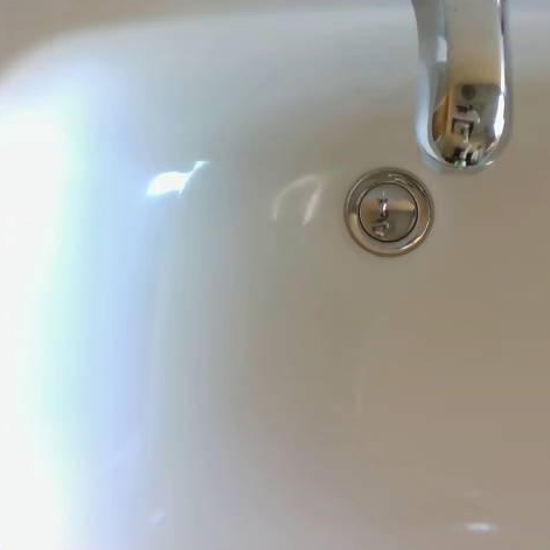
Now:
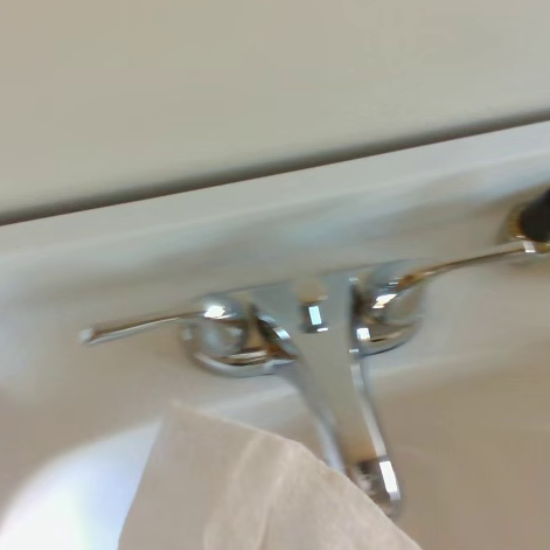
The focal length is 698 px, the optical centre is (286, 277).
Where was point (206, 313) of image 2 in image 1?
out of view
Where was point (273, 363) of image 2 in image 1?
out of view
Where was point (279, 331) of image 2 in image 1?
out of view
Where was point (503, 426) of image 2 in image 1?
out of view
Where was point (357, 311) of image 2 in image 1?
out of view
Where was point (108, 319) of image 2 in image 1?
out of view
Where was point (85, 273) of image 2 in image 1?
out of view
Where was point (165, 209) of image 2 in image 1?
out of view
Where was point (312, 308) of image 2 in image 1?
out of view
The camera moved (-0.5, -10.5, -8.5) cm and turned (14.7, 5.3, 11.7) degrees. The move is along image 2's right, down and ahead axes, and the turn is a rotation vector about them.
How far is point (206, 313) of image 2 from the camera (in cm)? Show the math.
Match in image 1: out of view, so can't triangulate
Depth ≈ 36.9 cm
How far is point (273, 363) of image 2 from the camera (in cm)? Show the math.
Match in image 1: out of view, so can't triangulate
Depth ≈ 38.8 cm
